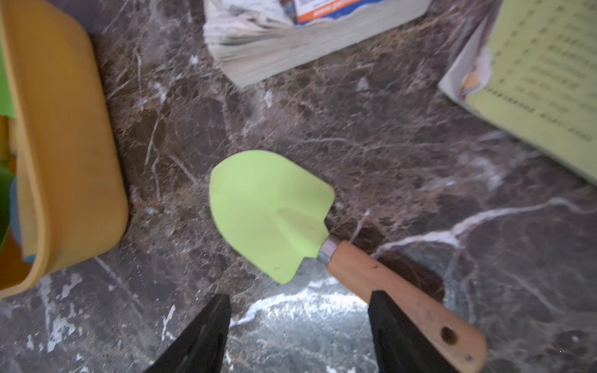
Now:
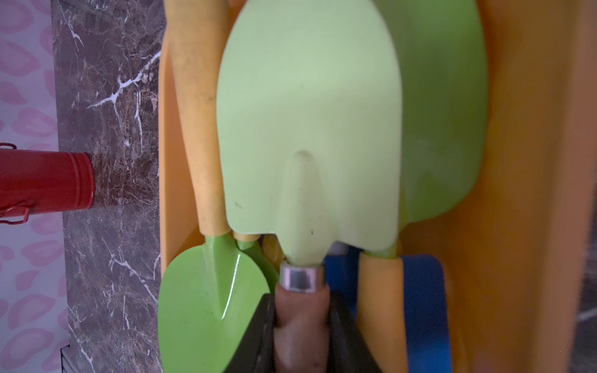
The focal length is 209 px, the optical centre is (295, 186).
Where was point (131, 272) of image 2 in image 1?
out of view
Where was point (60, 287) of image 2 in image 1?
out of view
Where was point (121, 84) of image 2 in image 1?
out of view
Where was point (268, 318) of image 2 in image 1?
on the gripper
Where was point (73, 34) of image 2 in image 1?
out of view
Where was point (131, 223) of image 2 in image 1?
out of view
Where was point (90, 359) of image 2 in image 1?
out of view
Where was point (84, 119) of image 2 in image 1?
out of view
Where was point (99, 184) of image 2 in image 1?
out of view
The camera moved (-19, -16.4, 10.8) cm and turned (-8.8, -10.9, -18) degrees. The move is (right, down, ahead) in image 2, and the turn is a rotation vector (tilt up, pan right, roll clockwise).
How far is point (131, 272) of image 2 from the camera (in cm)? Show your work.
In image 1: out of view, so can't triangulate
Depth by eye ≈ 29.6 cm
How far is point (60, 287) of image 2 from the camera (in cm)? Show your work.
In image 1: out of view, so can't triangulate
Depth by eye ≈ 47.9 cm
